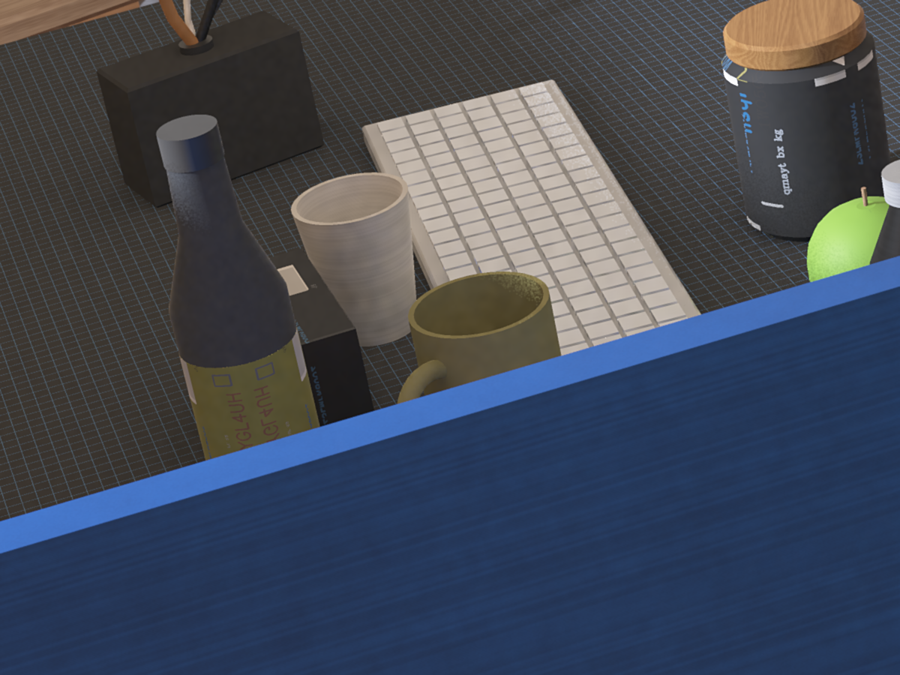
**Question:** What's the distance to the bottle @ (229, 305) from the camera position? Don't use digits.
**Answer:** one hundred fifty-seven centimetres

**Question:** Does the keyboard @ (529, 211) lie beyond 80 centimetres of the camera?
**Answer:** yes

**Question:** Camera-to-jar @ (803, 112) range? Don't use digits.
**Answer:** one hundred eighty-one centimetres

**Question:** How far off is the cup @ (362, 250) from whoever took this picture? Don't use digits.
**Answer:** one hundred eighty centimetres

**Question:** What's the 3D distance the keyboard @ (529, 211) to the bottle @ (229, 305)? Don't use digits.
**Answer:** thirty-nine centimetres

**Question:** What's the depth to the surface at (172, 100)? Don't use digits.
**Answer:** two hundred five centimetres

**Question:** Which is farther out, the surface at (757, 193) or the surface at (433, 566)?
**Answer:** the surface at (757, 193)

